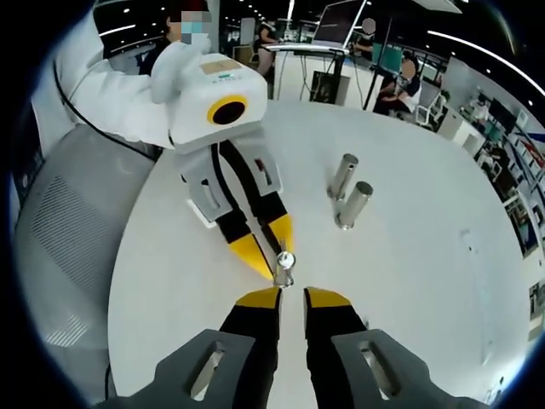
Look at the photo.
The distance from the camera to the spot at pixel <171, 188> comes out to 23.3 cm.
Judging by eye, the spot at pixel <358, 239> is 20.6 cm from the camera.
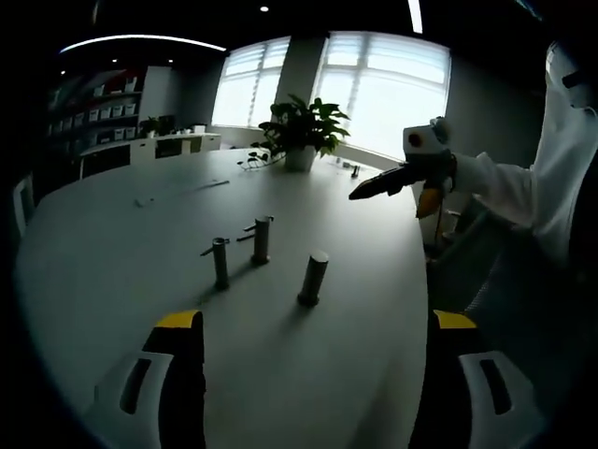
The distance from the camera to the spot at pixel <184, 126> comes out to 392.7 cm.
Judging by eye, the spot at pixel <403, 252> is 38.3 cm from the camera.
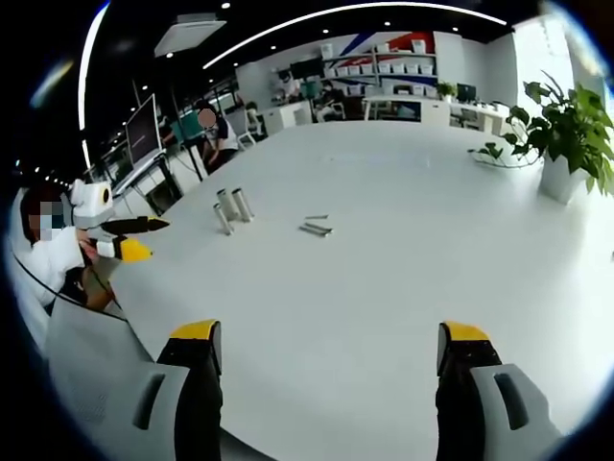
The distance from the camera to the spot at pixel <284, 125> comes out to 308.9 cm.
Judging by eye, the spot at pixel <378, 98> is 249.3 cm from the camera.
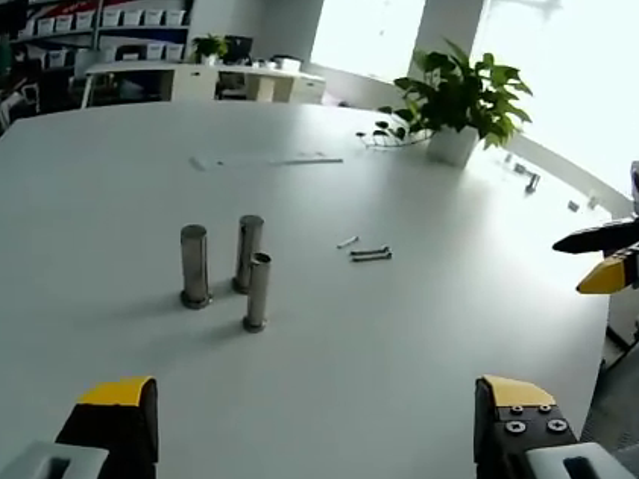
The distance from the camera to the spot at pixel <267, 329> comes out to 23.7 cm.
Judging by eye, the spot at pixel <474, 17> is 203.6 cm from the camera.
